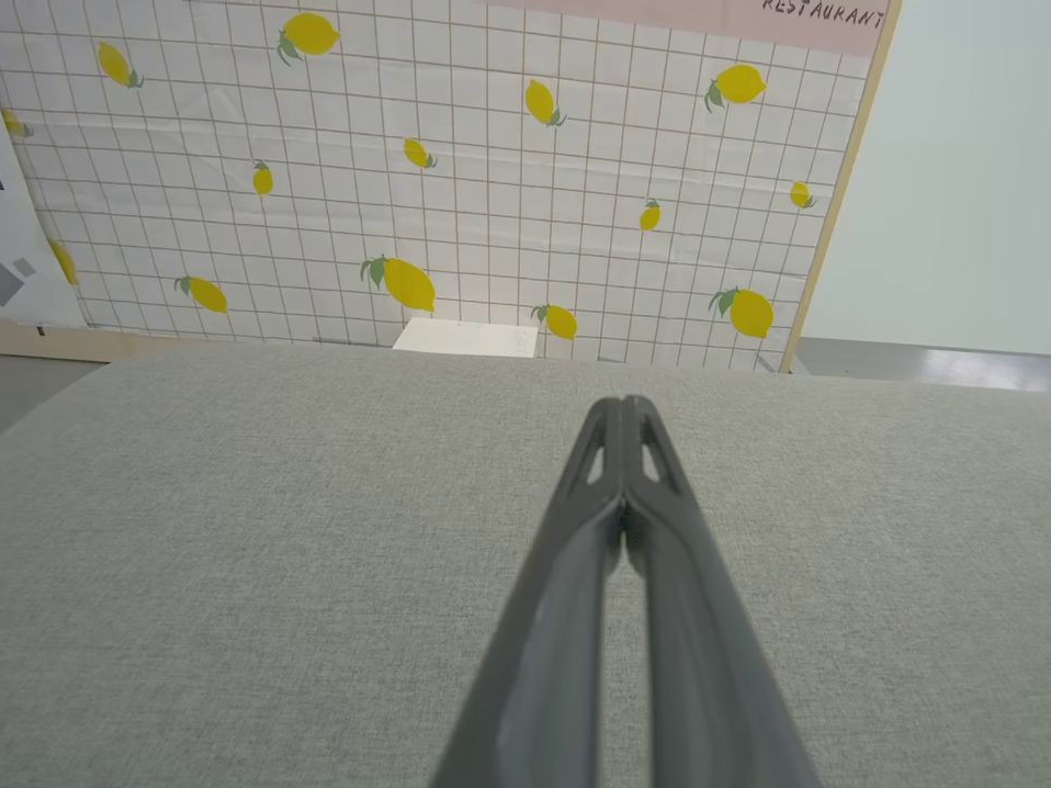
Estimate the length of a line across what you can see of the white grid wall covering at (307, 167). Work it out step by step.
Real span ≈ 118.3 cm
Endpoints: (18, 151), (830, 198)
Span in pixels = √((830 - 18)² + (198 - 151)²) = 813 px
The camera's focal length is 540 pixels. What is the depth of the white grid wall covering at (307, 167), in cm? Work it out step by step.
Distance from the camera = focal length · real span / span in pixels = 540 · 118.3 / 813 = 78.6 cm
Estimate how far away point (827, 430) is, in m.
0.362
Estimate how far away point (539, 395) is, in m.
0.374
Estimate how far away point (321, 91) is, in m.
0.713
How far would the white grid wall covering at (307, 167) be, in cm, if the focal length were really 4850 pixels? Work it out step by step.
Distance from the camera = focal length · real span / span in pixels = 4850 · 118.3 / 813 = 705.7 cm
